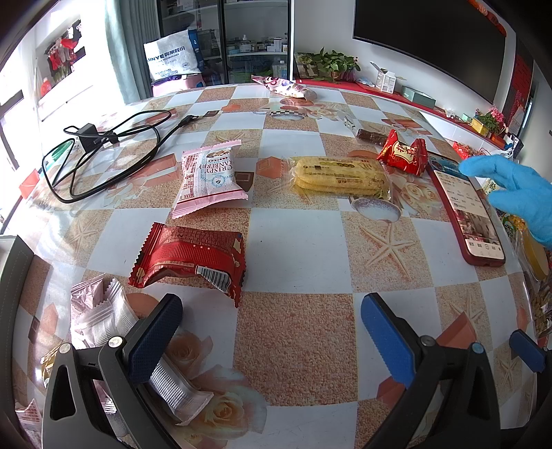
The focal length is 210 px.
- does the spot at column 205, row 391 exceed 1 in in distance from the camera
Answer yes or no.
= yes
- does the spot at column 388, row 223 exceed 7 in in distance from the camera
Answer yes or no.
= no
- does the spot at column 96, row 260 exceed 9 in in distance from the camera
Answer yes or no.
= no
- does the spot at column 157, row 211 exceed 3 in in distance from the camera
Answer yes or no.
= yes
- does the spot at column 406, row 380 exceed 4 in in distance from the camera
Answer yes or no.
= no
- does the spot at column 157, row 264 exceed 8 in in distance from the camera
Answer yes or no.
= no
